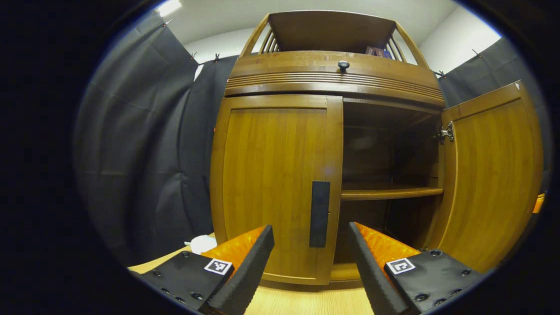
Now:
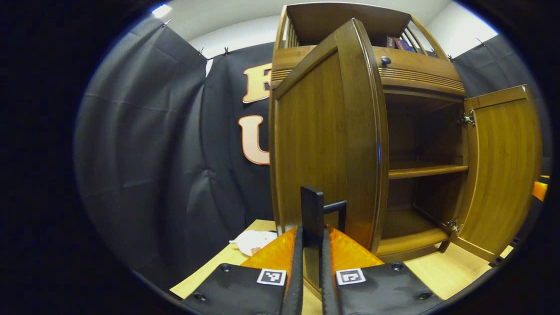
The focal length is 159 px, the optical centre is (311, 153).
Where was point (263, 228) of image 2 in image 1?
hidden
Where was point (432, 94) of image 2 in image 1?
[401, 104]
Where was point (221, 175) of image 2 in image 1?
[192, 180]
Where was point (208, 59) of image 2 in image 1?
[199, 64]
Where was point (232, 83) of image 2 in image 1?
[216, 90]
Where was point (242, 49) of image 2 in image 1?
[231, 57]
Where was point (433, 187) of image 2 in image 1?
[405, 211]
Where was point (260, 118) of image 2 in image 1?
hidden
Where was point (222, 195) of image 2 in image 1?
[191, 199]
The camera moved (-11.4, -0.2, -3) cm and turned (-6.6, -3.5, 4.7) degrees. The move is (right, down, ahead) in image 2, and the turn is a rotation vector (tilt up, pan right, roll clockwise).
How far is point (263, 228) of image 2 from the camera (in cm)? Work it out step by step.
Match in image 1: hidden, so can't triangulate
Estimated depth ≈ 72.6 cm
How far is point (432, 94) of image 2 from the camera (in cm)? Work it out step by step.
Match in image 1: (401, 104)
Lens distortion: too large to triangulate
Estimated depth ≈ 32.0 cm
